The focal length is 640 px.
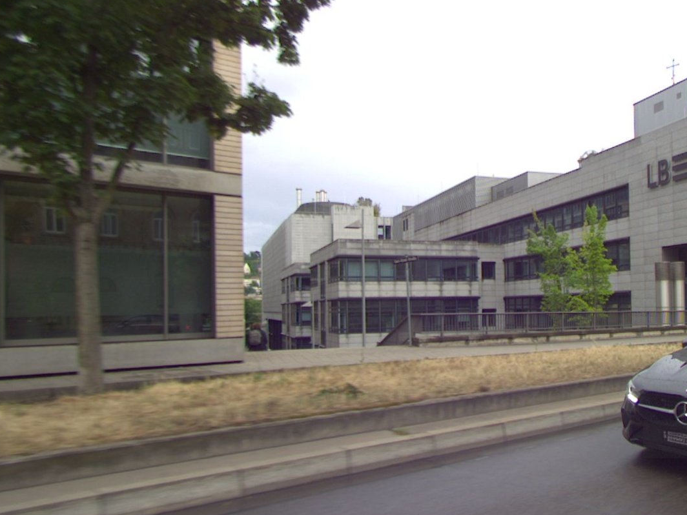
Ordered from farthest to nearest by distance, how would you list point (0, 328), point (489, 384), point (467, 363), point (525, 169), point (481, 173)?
point (481, 173) → point (525, 169) → point (0, 328) → point (467, 363) → point (489, 384)

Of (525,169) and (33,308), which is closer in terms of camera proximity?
(33,308)

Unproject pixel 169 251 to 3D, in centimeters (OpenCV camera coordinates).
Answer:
(-382, -11, 1517)

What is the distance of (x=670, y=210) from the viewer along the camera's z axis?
3984 centimetres

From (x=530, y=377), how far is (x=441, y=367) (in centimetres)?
239

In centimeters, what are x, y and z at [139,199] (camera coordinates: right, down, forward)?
(-474, -129, 1614)

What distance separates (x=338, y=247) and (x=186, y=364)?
1675 inches

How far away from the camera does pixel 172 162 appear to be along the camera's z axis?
1515 cm

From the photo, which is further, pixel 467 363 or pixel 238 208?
pixel 238 208

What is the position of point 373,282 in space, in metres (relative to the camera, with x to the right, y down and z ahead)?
(2.85, 2.23, 57.71)

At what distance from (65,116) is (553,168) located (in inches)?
2327

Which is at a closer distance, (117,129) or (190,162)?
(117,129)

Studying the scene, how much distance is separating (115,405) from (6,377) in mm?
7287

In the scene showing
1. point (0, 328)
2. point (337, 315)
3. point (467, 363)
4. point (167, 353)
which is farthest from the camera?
point (337, 315)

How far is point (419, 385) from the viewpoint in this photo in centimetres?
753

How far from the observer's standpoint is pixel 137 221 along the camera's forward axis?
18.2m

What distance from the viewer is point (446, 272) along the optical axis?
65.1 meters

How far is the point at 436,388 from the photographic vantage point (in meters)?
7.37

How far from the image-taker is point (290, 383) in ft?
28.6

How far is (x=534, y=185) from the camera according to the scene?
56233 mm

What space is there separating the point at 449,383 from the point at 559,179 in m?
48.0

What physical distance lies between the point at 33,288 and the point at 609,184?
134 ft

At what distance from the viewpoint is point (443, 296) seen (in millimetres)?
58764
